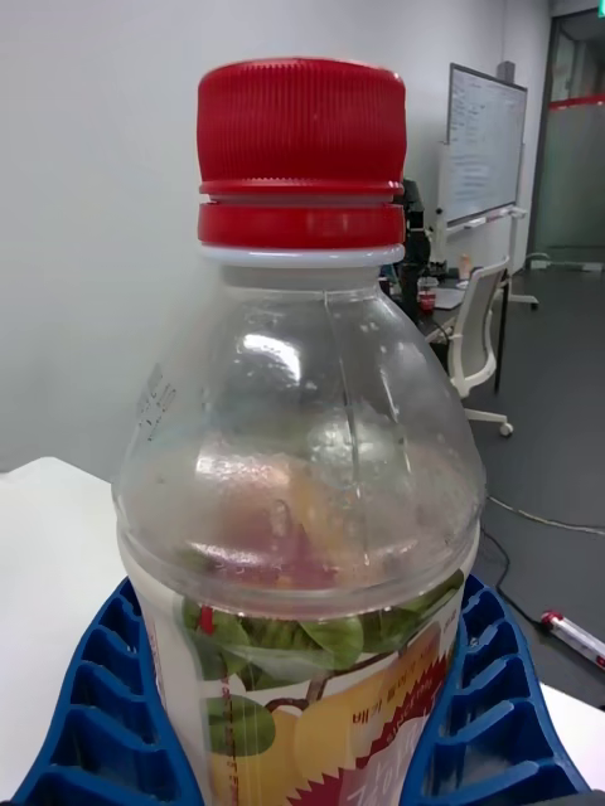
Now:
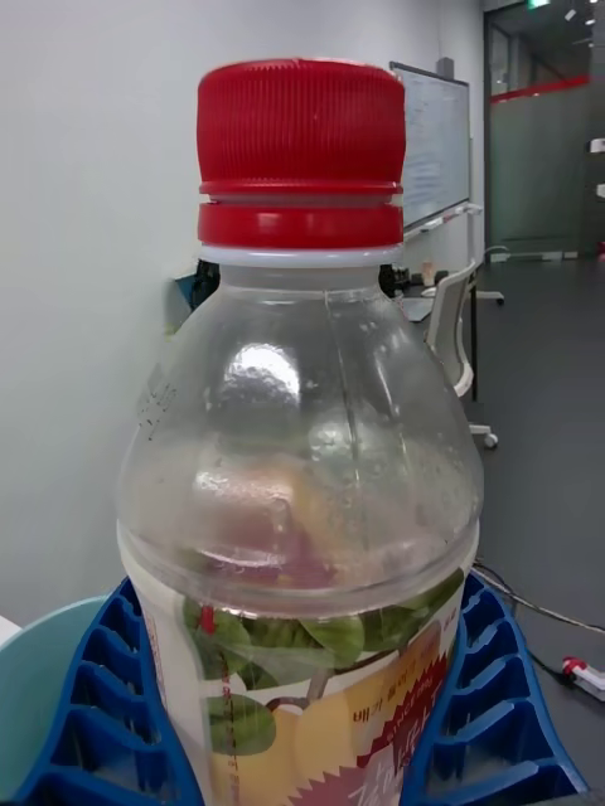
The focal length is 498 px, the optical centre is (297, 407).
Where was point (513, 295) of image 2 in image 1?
[549, 301]
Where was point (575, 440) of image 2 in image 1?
[586, 437]
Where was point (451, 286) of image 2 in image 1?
[483, 279]
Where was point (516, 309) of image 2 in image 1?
[549, 314]
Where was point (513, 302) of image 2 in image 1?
[547, 308]
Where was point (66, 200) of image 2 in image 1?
[152, 168]
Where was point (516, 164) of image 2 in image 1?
[567, 172]
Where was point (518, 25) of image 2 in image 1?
[587, 32]
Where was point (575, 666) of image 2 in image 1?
[553, 618]
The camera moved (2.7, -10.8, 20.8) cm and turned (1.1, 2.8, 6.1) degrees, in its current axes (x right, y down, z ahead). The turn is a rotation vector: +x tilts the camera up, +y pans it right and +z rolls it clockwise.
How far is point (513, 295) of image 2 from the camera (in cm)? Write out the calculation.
In image 1: (549, 301)
Lens distortion: small
Without the rotation = (549, 301) rotated by (-1.1, -2.8, -6.1) degrees = (506, 289)
Parallax in x = 506 - 513 = -7 px, too small to triangulate
Depth by eye: about 471.6 cm
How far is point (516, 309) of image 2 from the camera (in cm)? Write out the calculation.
In image 1: (549, 314)
Lens distortion: small
Without the rotation = (549, 314) rotated by (-1.1, -2.8, -6.1) degrees = (508, 302)
Parallax in x = 508 - 516 = -8 px, too small to triangulate
Depth by eye: about 429.7 cm
